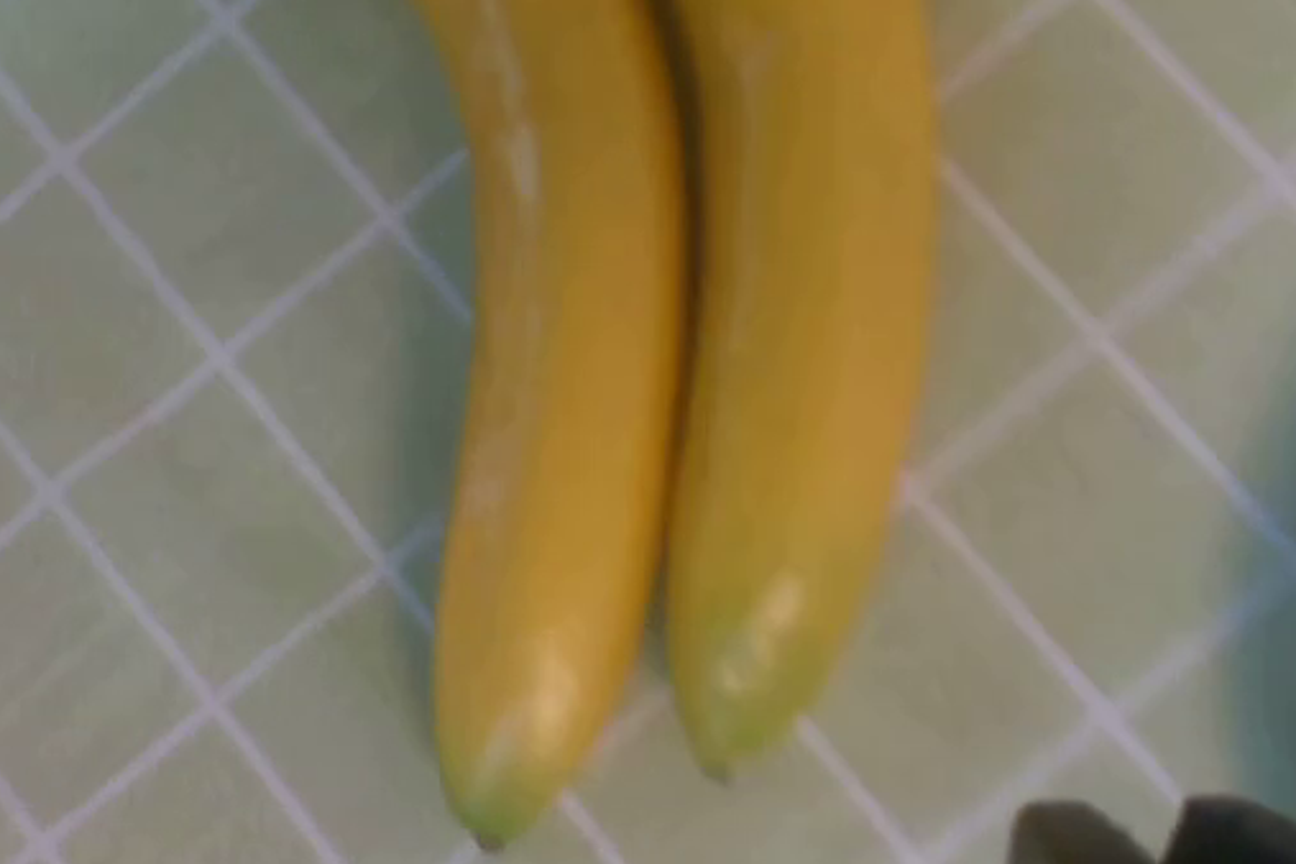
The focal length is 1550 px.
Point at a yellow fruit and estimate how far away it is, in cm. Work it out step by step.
Location: (809, 77)
Edges: (694, 380), (918, 380)
Span in pixels = 918 - 694 = 224 px
True span ~ 3.5 cm
Distance from the camera = focal length * true span / span in pixels = 1550 * 3.5 / 224 = 24.2 cm
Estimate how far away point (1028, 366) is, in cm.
27.5
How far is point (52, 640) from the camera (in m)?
0.299
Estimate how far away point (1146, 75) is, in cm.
27.6
